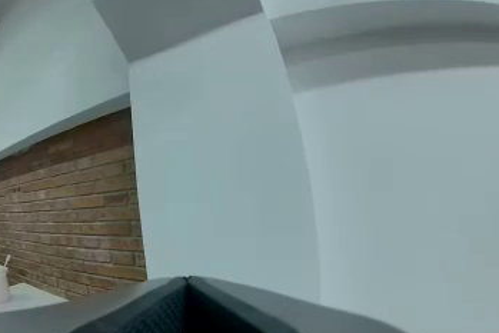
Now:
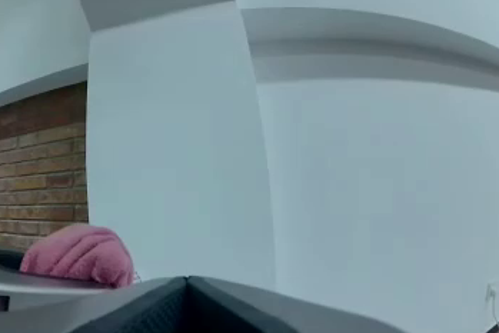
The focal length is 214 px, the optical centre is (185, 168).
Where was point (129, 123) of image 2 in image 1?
[173, 149]
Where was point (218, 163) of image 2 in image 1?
[259, 183]
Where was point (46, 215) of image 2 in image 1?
[105, 230]
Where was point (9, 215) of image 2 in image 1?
[72, 230]
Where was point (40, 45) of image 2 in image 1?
[84, 77]
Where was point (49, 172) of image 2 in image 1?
[105, 192]
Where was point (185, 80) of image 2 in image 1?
[221, 103]
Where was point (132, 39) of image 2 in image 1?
[167, 66]
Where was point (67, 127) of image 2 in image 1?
[119, 150]
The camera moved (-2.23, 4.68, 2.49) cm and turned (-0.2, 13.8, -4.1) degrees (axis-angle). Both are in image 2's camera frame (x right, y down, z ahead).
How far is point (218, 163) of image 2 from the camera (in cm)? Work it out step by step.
Same point in image 1: (259, 183)
Lens distortion: small
With the camera's turn undone = (259, 183) rotated by (0.2, -13.8, 4.1) degrees = (204, 185)
Shift in y = 185 - 163 = 22 px
Pixels from centre = 185 - 168 = 17 px
Depth = (focal length × move down - pixels from centre × move ahead) / shift = (214 × 4.68 - 17 × 2.49) / 22 = (1001.52 - 42.33) / 22 = 959.19 / 22 = 43.6 cm
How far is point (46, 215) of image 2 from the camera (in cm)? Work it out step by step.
Same point in image 1: (105, 230)
Lens distortion: too large to triangulate
Depth by eye ≈ 69.9 cm
